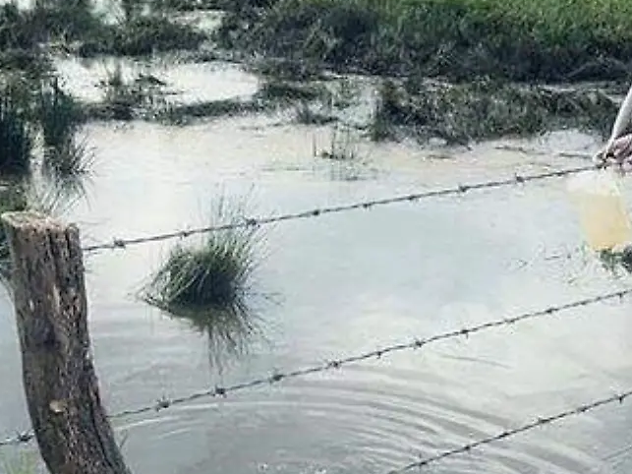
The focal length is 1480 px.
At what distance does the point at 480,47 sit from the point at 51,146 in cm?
540

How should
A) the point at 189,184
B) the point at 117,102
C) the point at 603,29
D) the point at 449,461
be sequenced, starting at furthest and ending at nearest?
the point at 603,29, the point at 117,102, the point at 189,184, the point at 449,461

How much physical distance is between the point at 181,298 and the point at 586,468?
249 centimetres

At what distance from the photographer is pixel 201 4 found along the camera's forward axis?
17.8 metres

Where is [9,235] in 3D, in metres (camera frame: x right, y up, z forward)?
(-0.53, 0.00, 2.66)

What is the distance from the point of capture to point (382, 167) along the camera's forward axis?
35.7 feet

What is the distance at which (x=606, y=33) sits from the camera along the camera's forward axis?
14699mm

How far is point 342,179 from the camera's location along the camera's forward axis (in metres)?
10.5

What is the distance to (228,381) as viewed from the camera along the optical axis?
6974 millimetres

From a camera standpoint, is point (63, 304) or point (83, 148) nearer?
point (63, 304)

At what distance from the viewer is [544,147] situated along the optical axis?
11.7m

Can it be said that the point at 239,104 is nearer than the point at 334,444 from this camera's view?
No

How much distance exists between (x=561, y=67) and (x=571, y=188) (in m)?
10.7

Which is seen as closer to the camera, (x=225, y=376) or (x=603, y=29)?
(x=225, y=376)

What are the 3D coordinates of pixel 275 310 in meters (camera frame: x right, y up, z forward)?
(-0.20, -0.37, 7.69)

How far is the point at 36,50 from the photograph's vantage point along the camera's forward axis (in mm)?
14099

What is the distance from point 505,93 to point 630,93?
9.72 meters

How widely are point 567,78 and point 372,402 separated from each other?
26.3ft

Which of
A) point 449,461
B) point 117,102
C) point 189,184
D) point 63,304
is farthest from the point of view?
point 117,102

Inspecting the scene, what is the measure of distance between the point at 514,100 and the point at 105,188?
4.38 meters

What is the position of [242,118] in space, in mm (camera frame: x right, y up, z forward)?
(-595, 973, 12305)

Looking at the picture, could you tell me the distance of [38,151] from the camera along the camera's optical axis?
1061 centimetres

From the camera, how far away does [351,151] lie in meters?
11.3
